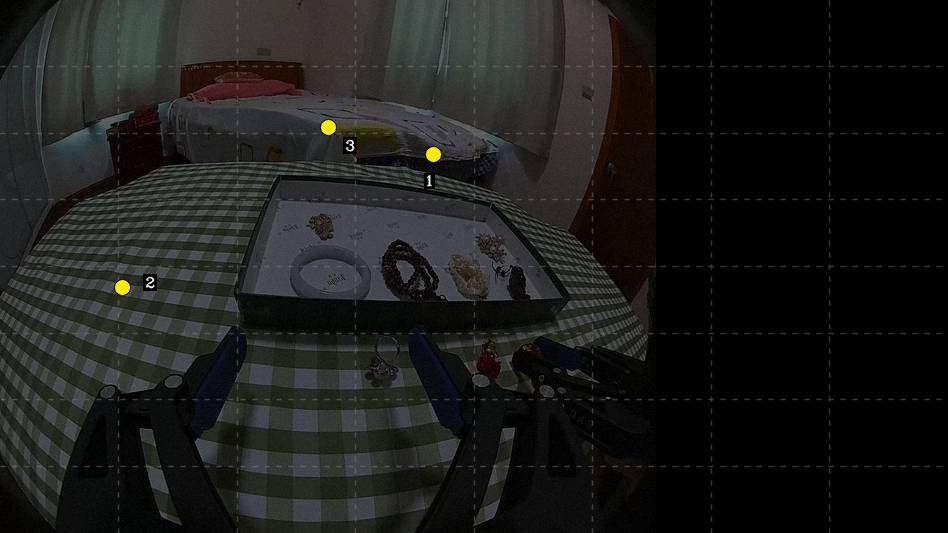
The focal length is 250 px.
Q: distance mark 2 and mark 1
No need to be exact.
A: 933mm.
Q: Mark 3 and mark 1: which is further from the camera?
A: Mark 1.
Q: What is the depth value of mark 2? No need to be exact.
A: 181mm.
